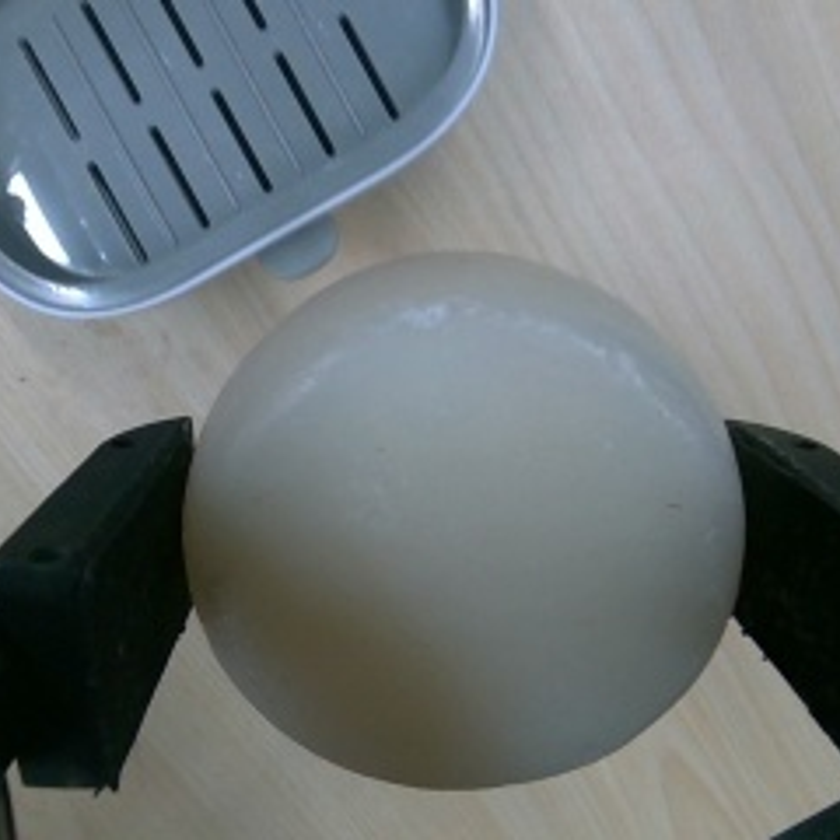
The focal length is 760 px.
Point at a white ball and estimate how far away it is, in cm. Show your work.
Location: (467, 505)
Endpoints: (187, 521), (740, 521)
Size in the image = 740 - 187 = 553 px
Real size ~ 6.0 cm
Distance = focal length * real size / size in the image = 760 * 6.0 / 553 = 8.2 cm
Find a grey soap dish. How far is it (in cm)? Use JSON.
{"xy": [138, 138], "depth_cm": 17.7}
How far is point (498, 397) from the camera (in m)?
0.075
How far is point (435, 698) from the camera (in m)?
0.084
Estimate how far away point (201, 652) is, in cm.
24.8
